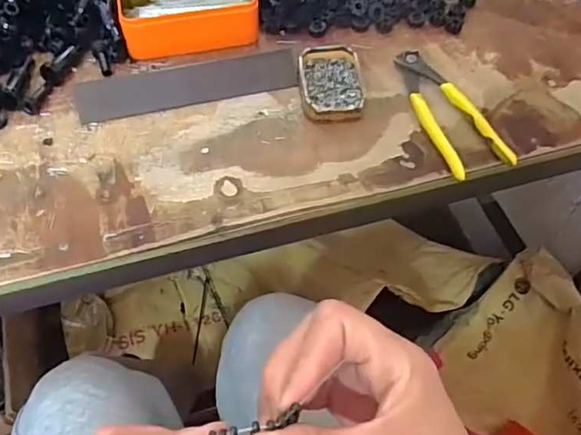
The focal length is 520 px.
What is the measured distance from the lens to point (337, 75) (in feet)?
1.73

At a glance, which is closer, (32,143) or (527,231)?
(32,143)

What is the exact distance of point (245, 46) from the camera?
0.57 m

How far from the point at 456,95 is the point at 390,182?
0.12m

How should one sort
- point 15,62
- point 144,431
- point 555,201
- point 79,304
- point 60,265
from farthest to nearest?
point 79,304 → point 555,201 → point 15,62 → point 60,265 → point 144,431

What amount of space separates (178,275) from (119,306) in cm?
14.6

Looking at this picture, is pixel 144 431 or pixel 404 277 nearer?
pixel 144 431

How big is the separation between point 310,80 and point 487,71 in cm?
18.4

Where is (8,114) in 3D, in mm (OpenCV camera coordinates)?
(-276, -101, 498)

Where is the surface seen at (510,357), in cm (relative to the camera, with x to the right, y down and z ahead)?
(38.8, 24.8, 94.0)

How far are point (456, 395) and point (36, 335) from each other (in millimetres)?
830

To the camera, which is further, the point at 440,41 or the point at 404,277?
the point at 404,277

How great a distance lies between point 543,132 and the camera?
49.8cm

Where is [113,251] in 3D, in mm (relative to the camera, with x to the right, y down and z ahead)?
(-145, 28, 420)

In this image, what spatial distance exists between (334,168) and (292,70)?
121 millimetres

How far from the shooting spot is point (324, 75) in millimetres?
528

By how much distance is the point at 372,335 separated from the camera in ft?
0.74

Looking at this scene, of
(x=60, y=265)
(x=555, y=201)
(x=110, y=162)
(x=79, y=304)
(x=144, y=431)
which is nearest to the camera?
(x=144, y=431)

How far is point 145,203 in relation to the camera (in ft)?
1.48

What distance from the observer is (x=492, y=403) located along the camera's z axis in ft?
3.19

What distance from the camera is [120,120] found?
0.51m

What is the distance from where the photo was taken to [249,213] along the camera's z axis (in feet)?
1.47

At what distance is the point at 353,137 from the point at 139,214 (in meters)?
0.21
